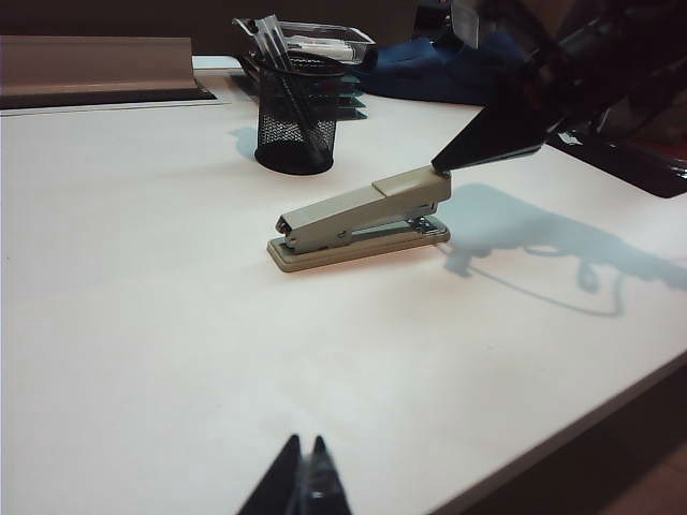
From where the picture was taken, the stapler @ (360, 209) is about 14.4 in away.
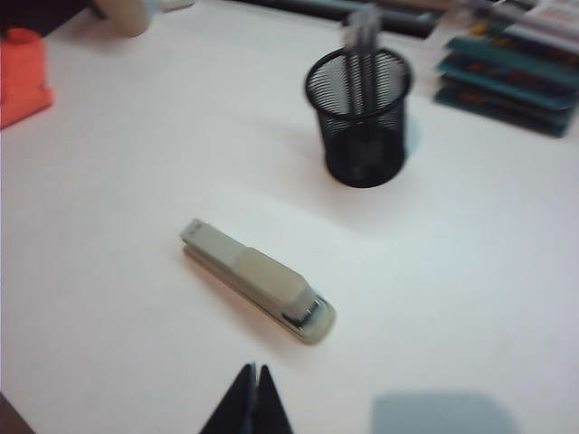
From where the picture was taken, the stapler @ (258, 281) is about 12.2 in away.
